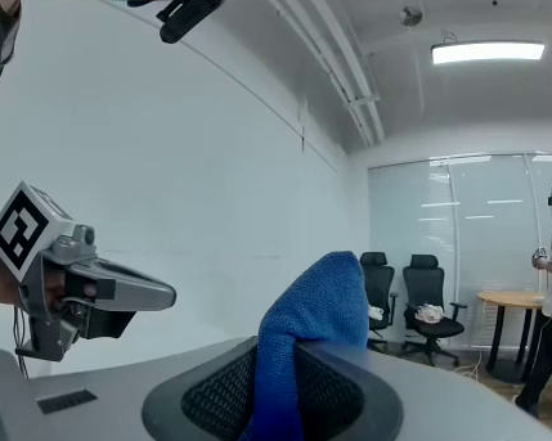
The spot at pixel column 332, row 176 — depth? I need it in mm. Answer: I'd estimate 2135 millimeters.
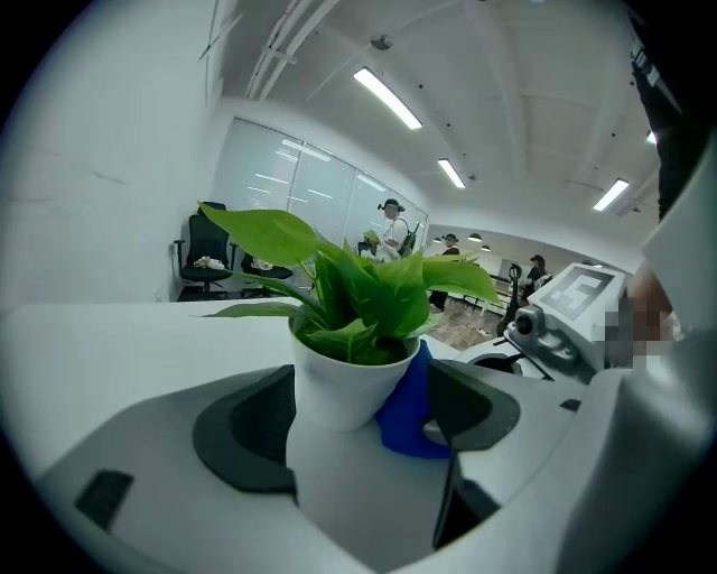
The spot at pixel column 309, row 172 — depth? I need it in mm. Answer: I'd estimate 2237 millimeters.
